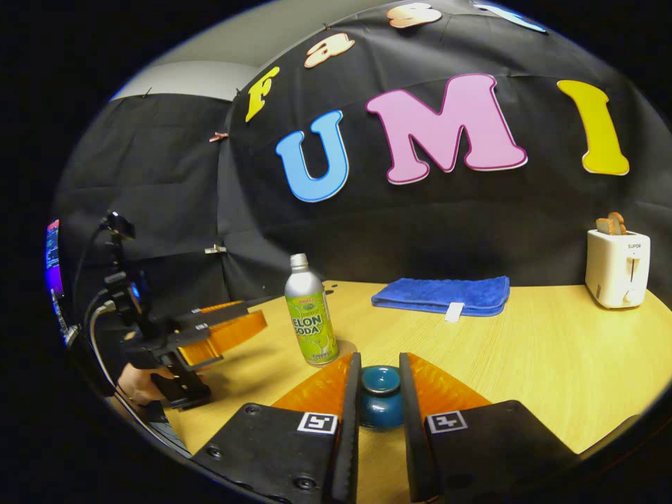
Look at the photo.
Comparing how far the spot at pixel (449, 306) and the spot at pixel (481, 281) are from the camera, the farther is the spot at pixel (481, 281).
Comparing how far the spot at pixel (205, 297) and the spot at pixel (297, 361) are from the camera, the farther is the spot at pixel (205, 297).
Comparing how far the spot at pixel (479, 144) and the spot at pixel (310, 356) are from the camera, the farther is the spot at pixel (479, 144).
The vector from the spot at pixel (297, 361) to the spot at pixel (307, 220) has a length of 64 cm.
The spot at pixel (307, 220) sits 90 cm from the camera.
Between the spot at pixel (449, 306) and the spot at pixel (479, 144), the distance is 47 cm.
